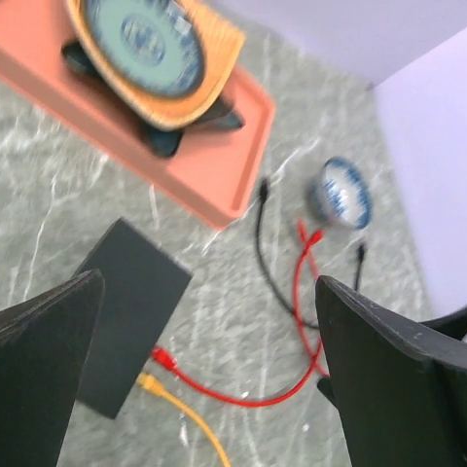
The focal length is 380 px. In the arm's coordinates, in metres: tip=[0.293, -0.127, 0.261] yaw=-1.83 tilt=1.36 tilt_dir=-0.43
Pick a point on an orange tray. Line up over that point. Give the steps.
Orange tray: pixel (15, 38)
Spot straight below the gripper: (46, 346)
Offset right in the image: about -0.092 m
Offset up in the image: about 0.288 m
Image right, in the arm's axes = (cos(yaw), sin(yaw)) = (cos(-1.83), sin(-1.83)) = (-0.256, -0.967)
Image up, in the arm's axes = (-sin(yaw), cos(yaw)) = (0.967, -0.256)
Move = offset right * image right + offset up * image up = -0.092 * (-0.256, -0.967) + 0.288 * (0.967, -0.256) = (0.302, 0.015) m
New position = tip + move = (0.293, -0.127) + (0.302, 0.015) = (0.595, -0.112) m
Length of the move = sqrt(0.302^2 + 0.015^2) = 0.302 m
Already lined up (within 0.02 m)? 0.302 >= 0.02, so no
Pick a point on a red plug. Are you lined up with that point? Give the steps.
Red plug: pixel (160, 354)
Spot straight below the gripper: (46, 346)
Offset right in the image: about 0.102 m
Offset up in the image: about 0.000 m
Image right, in the arm's axes = (cos(yaw), sin(yaw)) = (cos(-1.83), sin(-1.83)) = (-0.256, -0.967)
Image up, in the arm's axes = (-sin(yaw), cos(yaw)) = (0.967, -0.256)
Move = offset right * image right + offset up * image up = 0.102 * (-0.256, -0.967) + 0.000 * (0.967, -0.256) = (-0.026, -0.099) m
New position = tip + move = (0.293, -0.127) + (-0.026, -0.099) = (0.267, -0.226) m
Length of the move = sqrt((-0.026)^2 + (-0.099)^2) = 0.102 m
Lined up (within 0.02 m)? 0.102 >= 0.02, so no
